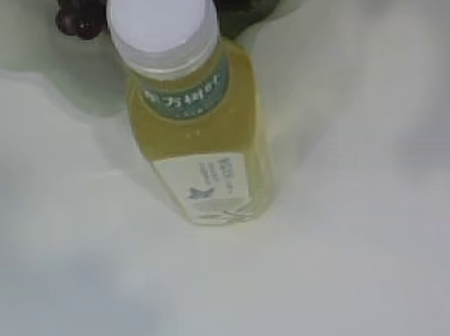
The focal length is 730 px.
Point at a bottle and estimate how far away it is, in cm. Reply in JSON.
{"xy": [192, 84], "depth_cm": 29.6}
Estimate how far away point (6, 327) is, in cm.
46.6
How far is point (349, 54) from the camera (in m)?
0.479
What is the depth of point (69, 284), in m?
0.467
